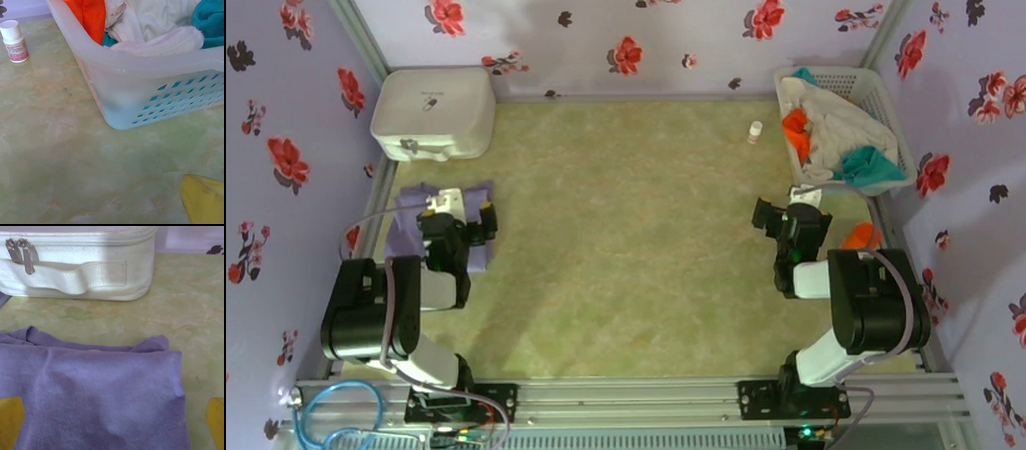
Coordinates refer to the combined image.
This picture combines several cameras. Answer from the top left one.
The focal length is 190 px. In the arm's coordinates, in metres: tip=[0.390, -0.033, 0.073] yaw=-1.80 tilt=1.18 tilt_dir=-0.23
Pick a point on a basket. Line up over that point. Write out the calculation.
Basket: pixel (159, 94)
Going straight down, the gripper lands at: (89, 217)
Gap right in the image ~ 0.052 m
Gap up in the image ~ 0.060 m
Image right, in the arm's axes = (cos(yaw), sin(yaw)) = (cos(-1.80), sin(-1.80)) = (-0.227, -0.974)
Image up, in the arm's axes = (-sin(yaw), cos(yaw)) = (0.974, -0.227)
Move = gap right * image right + gap up * image up = 0.052 * (-0.227, -0.974) + 0.060 * (0.974, -0.227) = (0.047, -0.064) m
Goal = tip + move = (0.390, -0.033) + (0.047, -0.064) = (0.437, -0.097) m
Length of the move = sqrt(0.047**2 + (-0.064)**2) = 0.079 m
Lined up to begin with (within 0.02 m)? 0.079 >= 0.02, so no
